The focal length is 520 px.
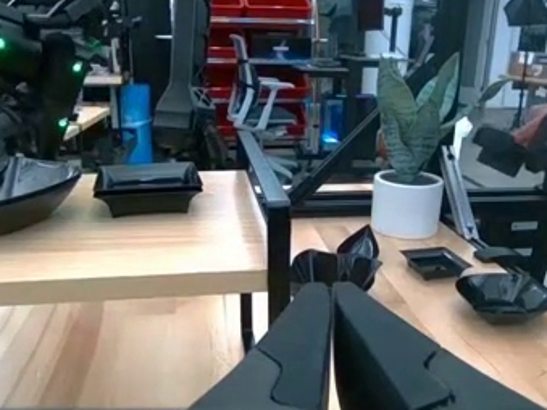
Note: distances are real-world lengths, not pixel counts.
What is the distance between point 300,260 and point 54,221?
28.2cm

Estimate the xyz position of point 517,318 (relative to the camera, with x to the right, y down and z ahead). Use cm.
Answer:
(23.1, 10.8, 48.5)

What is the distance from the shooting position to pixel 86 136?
2.260 metres

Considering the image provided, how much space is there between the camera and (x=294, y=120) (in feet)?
11.786

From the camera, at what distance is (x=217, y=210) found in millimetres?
330

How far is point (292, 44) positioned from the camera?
3.587m

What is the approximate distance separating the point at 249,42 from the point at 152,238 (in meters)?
3.544

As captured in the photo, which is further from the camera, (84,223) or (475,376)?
(84,223)

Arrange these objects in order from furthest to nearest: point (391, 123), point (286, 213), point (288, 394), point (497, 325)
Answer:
point (391, 123)
point (497, 325)
point (286, 213)
point (288, 394)

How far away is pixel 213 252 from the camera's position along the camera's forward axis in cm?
26.3

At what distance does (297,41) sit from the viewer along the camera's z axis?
358.4cm

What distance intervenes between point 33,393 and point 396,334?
396mm

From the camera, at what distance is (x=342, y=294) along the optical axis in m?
0.097

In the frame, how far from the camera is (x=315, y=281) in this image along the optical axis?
507 millimetres

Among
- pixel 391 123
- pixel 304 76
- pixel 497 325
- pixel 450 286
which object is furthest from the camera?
pixel 304 76

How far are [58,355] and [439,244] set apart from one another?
1.548 ft

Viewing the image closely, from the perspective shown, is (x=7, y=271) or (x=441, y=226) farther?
(x=441, y=226)

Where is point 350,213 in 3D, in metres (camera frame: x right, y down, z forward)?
(0.116, 0.014, 0.780)

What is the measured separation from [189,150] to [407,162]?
29.0 centimetres

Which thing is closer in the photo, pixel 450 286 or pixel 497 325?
pixel 497 325

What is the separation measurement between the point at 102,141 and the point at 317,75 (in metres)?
1.613

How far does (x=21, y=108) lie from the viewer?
51.0 centimetres

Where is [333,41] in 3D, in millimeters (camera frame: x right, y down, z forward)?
(420, -1143, 3680)
